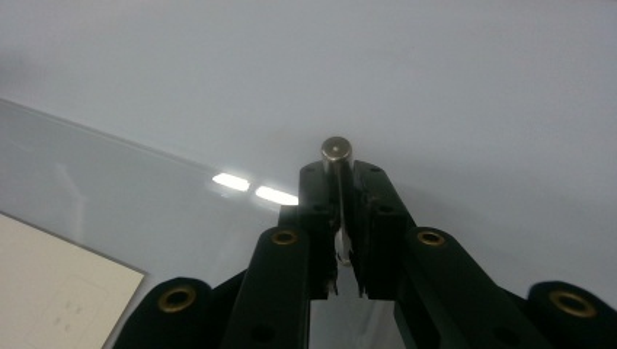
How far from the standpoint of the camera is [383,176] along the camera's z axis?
0.093 metres

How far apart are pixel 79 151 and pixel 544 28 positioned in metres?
0.259

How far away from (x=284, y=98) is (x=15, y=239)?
145 mm

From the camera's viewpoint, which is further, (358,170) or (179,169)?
(179,169)

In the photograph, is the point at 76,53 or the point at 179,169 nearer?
the point at 179,169

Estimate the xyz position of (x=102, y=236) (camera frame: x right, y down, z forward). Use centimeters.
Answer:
(-9.2, 2.7, 14.1)

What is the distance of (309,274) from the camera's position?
0.216 ft

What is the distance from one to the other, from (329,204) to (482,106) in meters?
0.102

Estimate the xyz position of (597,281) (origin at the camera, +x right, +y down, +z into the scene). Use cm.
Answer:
(9.2, 3.4, 10.0)

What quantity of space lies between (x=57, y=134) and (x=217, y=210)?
12.9cm

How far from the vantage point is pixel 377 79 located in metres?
0.164

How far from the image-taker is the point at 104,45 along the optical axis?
235 millimetres

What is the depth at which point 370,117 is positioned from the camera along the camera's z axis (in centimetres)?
15.2

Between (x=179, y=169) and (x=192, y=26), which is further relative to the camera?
(x=192, y=26)

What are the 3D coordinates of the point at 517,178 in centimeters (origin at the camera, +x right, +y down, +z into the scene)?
(8.2, 0.1, 12.2)

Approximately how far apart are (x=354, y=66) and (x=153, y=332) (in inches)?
6.17

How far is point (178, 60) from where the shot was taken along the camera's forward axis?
0.679 ft

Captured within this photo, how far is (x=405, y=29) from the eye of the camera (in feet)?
0.592

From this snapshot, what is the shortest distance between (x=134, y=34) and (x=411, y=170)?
227 millimetres

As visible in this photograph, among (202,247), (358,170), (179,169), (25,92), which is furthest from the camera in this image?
(25,92)

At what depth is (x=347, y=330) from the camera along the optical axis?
96 millimetres

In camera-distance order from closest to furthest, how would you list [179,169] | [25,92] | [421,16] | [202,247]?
[202,247]
[179,169]
[421,16]
[25,92]

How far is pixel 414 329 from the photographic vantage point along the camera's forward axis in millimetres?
68
